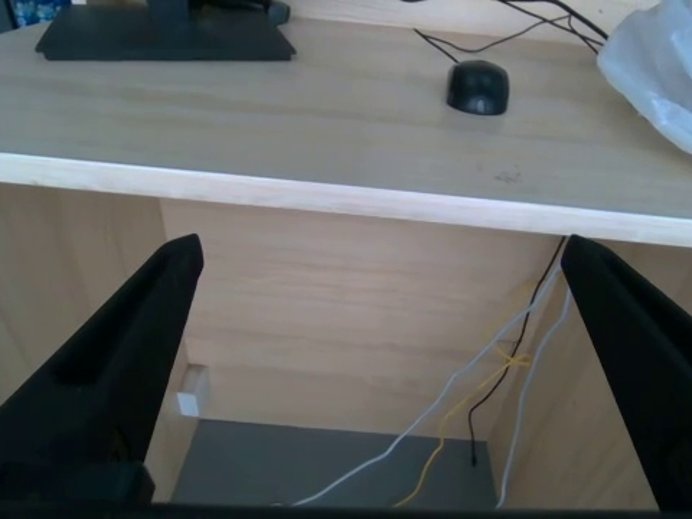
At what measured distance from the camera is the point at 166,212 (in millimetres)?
775

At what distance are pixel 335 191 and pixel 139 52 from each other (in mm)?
281

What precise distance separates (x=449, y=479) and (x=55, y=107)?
1020mm

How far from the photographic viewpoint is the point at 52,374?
0.265 feet

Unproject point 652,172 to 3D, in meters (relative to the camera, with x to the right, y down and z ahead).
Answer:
(0.200, -0.057, 0.307)

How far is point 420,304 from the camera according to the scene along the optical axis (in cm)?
87.7

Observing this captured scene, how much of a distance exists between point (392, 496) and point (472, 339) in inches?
15.57

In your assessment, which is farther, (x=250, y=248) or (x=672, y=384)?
(x=250, y=248)

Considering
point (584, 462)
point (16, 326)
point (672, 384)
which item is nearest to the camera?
point (672, 384)

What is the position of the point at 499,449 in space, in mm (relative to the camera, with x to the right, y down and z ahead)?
(337, 417, 1024)

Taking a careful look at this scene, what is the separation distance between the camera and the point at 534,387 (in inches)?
34.94

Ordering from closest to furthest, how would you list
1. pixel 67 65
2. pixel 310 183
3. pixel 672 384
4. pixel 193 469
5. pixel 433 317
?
pixel 672 384, pixel 310 183, pixel 67 65, pixel 433 317, pixel 193 469

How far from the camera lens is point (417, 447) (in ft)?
3.552

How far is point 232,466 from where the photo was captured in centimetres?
104.8

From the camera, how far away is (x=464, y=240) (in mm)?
788

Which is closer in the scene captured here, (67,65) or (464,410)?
(67,65)

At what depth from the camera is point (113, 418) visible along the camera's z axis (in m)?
0.081

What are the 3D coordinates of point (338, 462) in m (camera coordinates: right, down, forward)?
(-0.018, 0.458, 1.058)

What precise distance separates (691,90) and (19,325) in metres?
0.610

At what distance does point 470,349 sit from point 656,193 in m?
0.701

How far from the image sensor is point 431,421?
108.0cm

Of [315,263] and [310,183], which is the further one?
[315,263]

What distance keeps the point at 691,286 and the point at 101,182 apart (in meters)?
0.598
